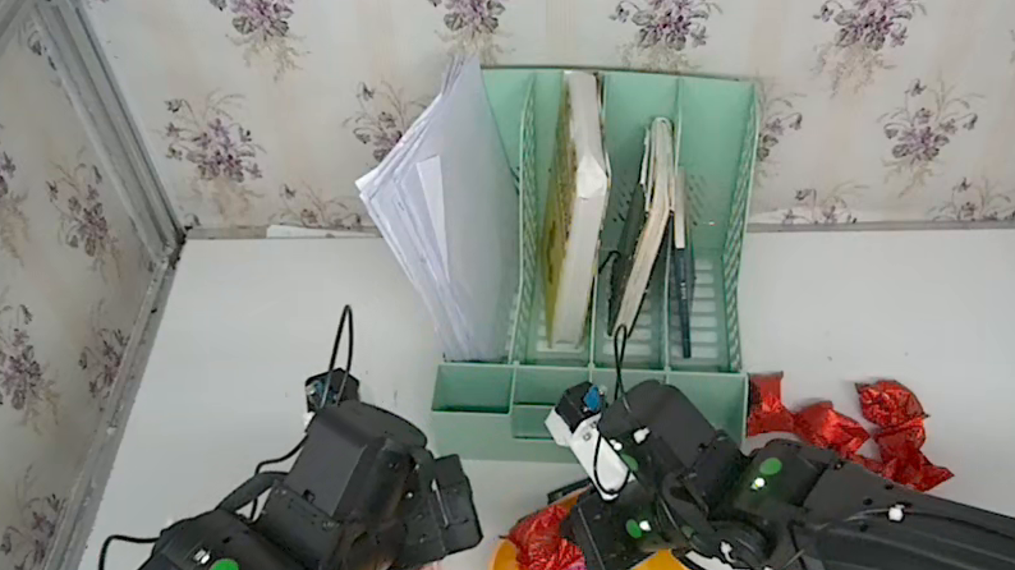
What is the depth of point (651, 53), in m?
1.09
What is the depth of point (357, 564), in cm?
56.0
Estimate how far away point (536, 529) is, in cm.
81.4
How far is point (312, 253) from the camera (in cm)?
125.3
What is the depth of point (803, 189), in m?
1.25
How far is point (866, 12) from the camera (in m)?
1.06
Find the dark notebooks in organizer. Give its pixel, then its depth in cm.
(653, 225), 97.7 cm
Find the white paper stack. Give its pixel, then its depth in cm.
(444, 193), 92.0 cm
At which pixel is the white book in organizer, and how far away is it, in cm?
(582, 169), 91.0 cm
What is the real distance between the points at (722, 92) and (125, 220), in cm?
75.9
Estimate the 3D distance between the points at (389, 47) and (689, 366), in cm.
50.6
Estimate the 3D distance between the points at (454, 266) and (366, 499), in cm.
46.3
